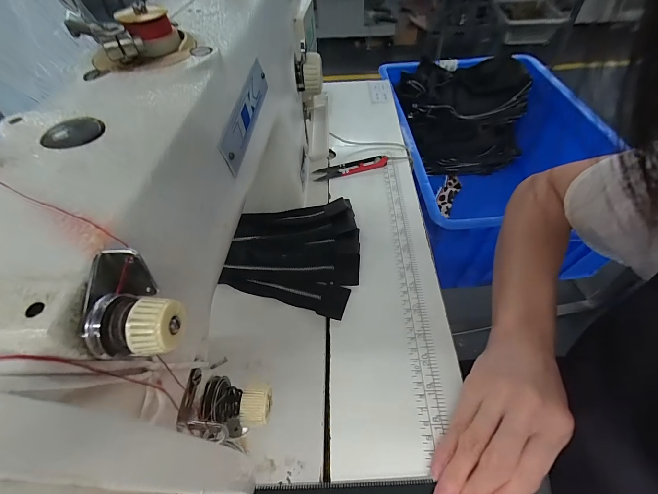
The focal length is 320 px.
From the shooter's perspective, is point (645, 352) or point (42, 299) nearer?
point (42, 299)

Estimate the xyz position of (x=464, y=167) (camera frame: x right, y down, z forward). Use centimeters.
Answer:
(33.5, -19.5, 77.6)

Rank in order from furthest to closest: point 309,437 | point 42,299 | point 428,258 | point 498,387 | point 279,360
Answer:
point 428,258
point 279,360
point 309,437
point 498,387
point 42,299

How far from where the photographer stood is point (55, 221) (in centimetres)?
9.4

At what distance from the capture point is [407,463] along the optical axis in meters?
0.229

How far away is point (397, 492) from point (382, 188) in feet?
1.046

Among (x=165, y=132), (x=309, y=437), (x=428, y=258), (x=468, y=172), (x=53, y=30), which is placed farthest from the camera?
(x=468, y=172)

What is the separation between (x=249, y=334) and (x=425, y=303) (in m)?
0.173

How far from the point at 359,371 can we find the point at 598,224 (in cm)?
24.3

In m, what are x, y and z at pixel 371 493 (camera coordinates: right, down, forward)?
(0.030, 0.171, 0.217)

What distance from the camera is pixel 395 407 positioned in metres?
0.254

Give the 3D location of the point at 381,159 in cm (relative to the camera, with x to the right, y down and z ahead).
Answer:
(7.2, -12.1, 43.8)

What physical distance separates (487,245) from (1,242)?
20.15 inches

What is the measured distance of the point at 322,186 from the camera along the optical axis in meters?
0.428

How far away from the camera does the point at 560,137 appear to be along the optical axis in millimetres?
723

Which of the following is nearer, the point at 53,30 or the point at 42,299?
the point at 42,299

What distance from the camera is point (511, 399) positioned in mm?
211

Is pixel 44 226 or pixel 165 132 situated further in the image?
pixel 165 132

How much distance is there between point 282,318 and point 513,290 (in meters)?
0.219

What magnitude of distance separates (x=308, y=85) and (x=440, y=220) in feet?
0.787

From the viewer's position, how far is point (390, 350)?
28.3 centimetres

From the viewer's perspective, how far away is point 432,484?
216 mm
